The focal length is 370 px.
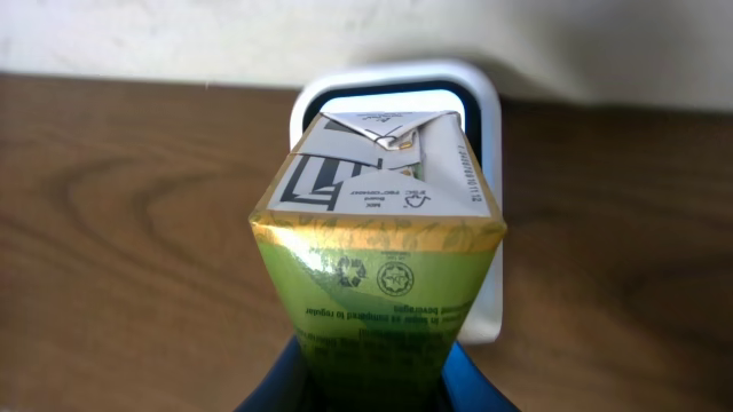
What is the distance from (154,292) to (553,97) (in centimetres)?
28.6

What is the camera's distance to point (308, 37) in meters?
0.211

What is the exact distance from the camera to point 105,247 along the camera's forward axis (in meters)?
0.271

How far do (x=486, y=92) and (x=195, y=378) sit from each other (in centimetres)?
23.1

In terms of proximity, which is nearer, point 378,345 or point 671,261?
point 378,345

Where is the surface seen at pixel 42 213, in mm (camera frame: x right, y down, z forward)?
(-257, 7, 295)

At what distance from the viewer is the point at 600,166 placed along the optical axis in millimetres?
205

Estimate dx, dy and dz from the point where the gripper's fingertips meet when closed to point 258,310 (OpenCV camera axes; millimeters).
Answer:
(-65, 31, 136)

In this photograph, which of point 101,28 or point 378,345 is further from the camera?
point 101,28

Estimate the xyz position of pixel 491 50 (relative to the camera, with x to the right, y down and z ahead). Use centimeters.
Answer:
(6.7, -8.0, 19.4)

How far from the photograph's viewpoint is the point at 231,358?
227 mm

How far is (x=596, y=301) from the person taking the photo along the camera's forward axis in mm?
189

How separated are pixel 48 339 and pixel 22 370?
0.087 feet

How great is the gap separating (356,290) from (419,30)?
0.170 meters

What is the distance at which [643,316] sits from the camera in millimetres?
183

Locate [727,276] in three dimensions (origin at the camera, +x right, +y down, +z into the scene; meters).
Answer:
(0.177, 0.035, 0.179)

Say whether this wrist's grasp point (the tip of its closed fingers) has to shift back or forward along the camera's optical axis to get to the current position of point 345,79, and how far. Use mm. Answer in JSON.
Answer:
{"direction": "forward", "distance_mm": 59}

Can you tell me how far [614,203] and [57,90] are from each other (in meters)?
0.441

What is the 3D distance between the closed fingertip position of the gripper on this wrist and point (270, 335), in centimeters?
14.8

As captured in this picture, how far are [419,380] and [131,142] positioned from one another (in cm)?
30.9

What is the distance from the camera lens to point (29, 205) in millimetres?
301

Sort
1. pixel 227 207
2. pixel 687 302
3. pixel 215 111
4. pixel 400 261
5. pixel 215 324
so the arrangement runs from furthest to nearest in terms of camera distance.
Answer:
pixel 215 111 > pixel 227 207 > pixel 215 324 > pixel 687 302 > pixel 400 261

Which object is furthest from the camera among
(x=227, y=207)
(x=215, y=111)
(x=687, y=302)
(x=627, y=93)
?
(x=215, y=111)

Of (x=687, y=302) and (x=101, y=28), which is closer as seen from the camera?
(x=687, y=302)

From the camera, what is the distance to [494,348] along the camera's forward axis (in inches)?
7.66

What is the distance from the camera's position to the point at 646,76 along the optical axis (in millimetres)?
189

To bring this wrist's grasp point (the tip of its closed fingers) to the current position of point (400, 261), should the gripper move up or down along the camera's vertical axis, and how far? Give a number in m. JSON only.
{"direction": "up", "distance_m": 0.027}
